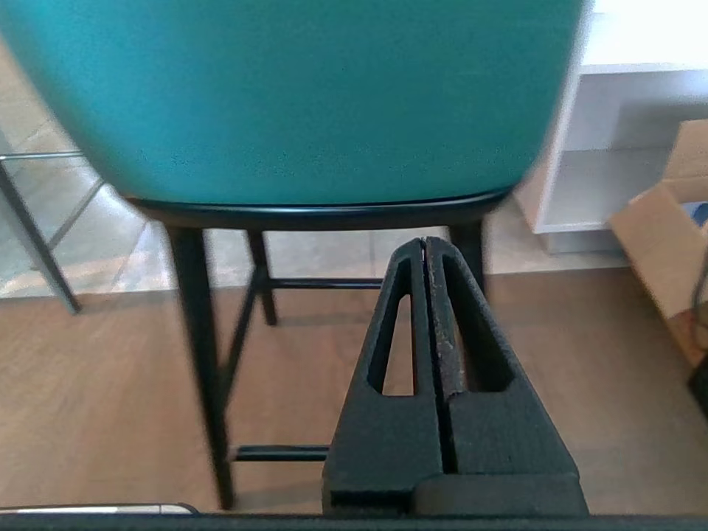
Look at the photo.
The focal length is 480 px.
Q: Kindly provide the distance between point (450, 137) and the teal stool at (280, 103). Answer in centimeters.
A: 10.8 cm
Q: Camera-wise, the teal stool at (280, 103) or the open cardboard box at (693, 214), which is closer?
A: the teal stool
Q: Would you say point (366, 169) sits under 20 cm away from the camera? Reply YES or NO.
A: NO
Q: How far off is point (145, 456) from whoever took this picture in centimeters?
A: 81.0 cm
